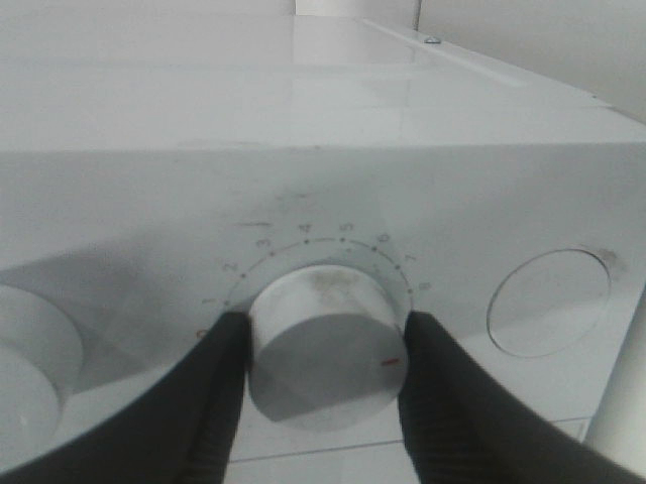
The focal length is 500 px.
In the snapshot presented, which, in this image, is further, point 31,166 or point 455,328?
point 455,328

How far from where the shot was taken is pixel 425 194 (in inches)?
4.32

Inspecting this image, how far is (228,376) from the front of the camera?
0.090 metres

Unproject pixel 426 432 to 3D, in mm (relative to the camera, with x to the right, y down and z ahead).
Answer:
(21, 42, 102)

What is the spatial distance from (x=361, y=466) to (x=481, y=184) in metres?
0.092

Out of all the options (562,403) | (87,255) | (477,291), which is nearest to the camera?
(87,255)

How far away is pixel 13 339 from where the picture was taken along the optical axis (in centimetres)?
9.7

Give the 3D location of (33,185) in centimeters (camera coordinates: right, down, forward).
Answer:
(-5.4, -0.7, 9.5)

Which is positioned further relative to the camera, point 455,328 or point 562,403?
point 562,403

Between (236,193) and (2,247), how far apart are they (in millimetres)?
47

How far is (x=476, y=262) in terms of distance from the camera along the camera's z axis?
12.1cm

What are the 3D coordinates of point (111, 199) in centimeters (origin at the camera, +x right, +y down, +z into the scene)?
(-4.1, -0.5, 9.9)

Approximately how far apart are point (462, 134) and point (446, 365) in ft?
0.166

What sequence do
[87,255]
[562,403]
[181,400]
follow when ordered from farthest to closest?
[562,403], [87,255], [181,400]

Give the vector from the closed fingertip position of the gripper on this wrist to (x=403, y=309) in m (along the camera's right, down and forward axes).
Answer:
(0.014, -0.019, 0.006)

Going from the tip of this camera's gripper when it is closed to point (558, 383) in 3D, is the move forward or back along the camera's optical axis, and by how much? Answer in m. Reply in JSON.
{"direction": "forward", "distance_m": 0.032}

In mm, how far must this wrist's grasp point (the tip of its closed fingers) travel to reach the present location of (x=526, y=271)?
54

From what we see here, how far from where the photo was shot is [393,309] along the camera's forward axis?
121mm

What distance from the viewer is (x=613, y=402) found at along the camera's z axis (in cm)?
18.1

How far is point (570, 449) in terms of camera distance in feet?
0.220

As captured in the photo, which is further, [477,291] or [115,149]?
[477,291]

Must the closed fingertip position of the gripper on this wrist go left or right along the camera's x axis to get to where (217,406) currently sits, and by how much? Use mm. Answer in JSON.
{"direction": "left", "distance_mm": 22}

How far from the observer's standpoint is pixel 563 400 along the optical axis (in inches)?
6.00

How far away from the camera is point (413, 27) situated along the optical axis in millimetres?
323

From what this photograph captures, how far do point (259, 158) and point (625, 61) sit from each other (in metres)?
0.131
